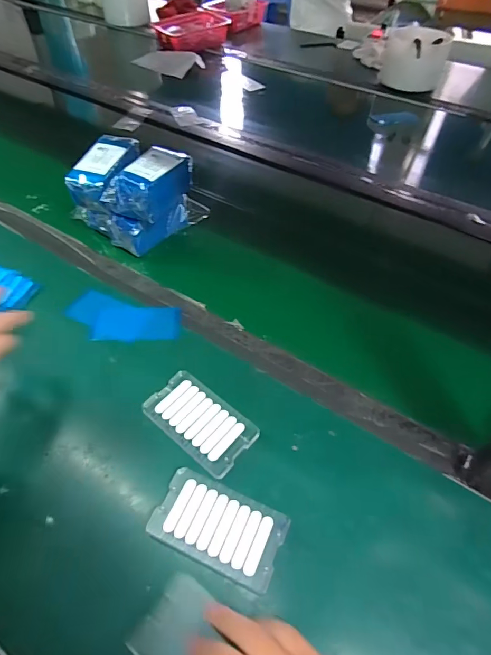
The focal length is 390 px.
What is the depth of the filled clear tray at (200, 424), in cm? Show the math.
Opposite edges: (149, 396), (230, 471)
Real size ~ 12.3 cm
Apparent size = sqrt((230 - 149)**2 + (471 - 396)**2) = 110 px
Depth = focal length * real size / apparent size = 390 * 12.3 / 110 = 43.6 cm
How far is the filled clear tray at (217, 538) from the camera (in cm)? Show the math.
Opposite edges: (154, 509), (272, 573)
Real size ~ 12.8 cm
Apparent size = sqrt((272 - 154)**2 + (573 - 509)**2) = 134 px
Depth = focal length * real size / apparent size = 390 * 12.8 / 134 = 37.3 cm
